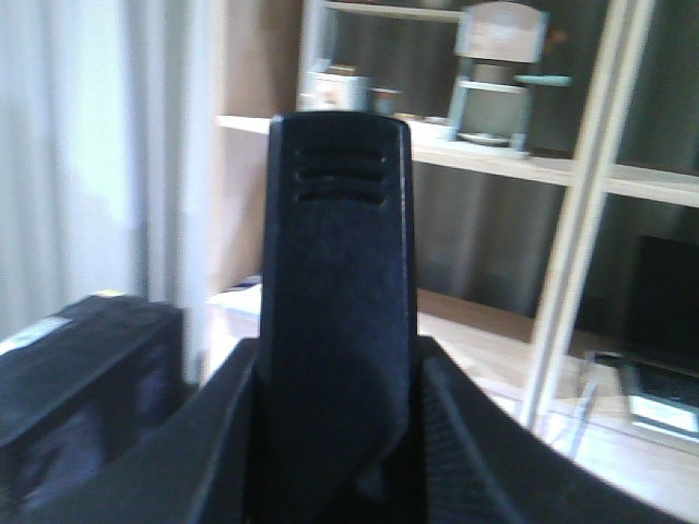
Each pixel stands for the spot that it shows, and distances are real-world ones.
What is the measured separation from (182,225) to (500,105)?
921 millimetres

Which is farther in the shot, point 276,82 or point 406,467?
point 276,82

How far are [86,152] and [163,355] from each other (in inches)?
20.10

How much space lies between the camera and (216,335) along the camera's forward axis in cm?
104.1

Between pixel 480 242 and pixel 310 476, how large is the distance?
1106 mm

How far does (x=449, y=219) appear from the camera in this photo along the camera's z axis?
116.9 cm

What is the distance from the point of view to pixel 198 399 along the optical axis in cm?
9.1

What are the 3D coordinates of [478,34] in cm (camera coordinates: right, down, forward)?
(20.5, -29.2, 78.4)

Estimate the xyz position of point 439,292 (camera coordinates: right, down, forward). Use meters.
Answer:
(0.232, 0.124, 1.220)

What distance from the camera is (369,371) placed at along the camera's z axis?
0.102 metres

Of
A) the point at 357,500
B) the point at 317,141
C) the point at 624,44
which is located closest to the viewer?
the point at 357,500

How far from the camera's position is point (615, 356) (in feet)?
3.154

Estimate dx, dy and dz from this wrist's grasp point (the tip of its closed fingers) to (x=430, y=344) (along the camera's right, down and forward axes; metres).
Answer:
(0.019, -0.008, -0.007)

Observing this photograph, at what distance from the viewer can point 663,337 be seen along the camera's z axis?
97.2cm

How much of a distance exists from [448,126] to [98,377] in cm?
82.6

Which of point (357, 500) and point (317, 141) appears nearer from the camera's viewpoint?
point (357, 500)

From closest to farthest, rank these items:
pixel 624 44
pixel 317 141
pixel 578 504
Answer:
1. pixel 578 504
2. pixel 317 141
3. pixel 624 44

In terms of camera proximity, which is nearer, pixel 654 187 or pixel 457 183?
pixel 654 187

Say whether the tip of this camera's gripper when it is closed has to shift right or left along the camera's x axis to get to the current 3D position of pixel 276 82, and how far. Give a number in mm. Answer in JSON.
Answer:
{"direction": "left", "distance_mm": 117}

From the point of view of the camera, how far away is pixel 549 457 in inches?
2.92

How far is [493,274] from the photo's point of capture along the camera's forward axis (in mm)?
1166

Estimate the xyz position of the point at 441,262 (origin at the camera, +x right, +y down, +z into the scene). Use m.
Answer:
(0.233, 0.057, 1.199)

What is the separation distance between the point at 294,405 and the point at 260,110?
0.978 m

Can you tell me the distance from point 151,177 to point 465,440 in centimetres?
126.7

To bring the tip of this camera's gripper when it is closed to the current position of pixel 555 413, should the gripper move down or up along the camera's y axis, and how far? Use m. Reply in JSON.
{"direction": "down", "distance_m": 0.234}

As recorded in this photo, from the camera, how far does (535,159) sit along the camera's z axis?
827mm

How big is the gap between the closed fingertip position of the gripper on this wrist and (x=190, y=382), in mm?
1560
